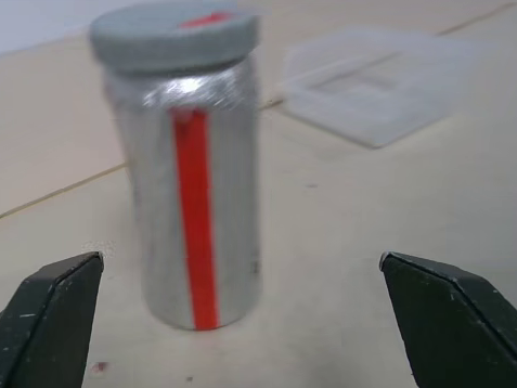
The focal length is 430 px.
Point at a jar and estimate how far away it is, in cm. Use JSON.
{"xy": [193, 188], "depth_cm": 12.8}
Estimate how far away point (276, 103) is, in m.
0.327
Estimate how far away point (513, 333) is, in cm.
6.5
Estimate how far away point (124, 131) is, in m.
0.126
